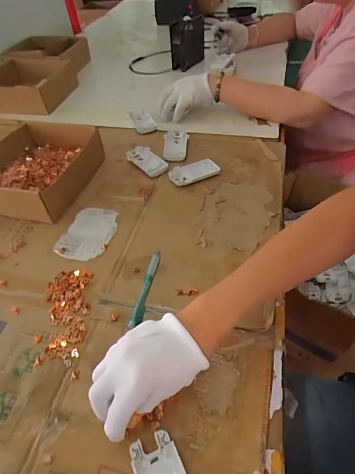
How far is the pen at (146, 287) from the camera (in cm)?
47.6
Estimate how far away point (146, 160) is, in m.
0.671
